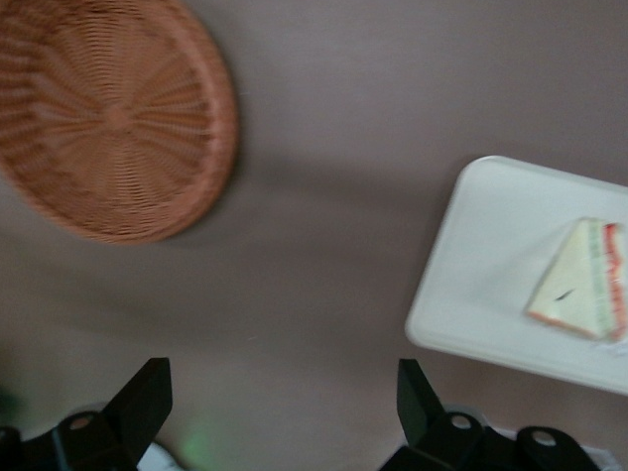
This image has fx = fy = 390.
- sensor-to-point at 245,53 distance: 43.0 centimetres
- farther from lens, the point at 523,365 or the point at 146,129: The point at 523,365
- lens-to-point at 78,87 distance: 45.0 centimetres
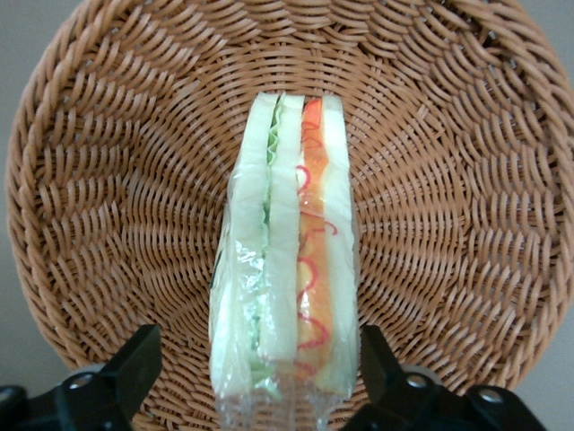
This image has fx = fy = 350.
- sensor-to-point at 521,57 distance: 15.3 centimetres
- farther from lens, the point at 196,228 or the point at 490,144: The point at 196,228
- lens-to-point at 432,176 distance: 20.9 centimetres
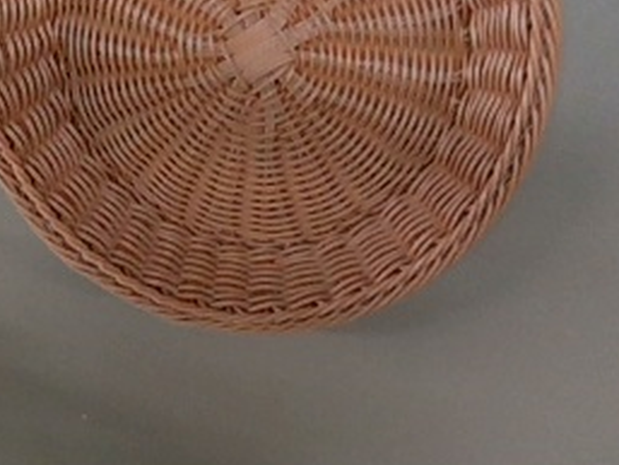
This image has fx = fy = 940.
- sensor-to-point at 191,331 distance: 57.0 centimetres
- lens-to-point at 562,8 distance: 49.9 centimetres
